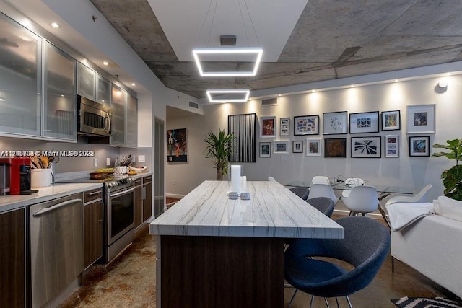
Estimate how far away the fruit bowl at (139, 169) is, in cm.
427.7
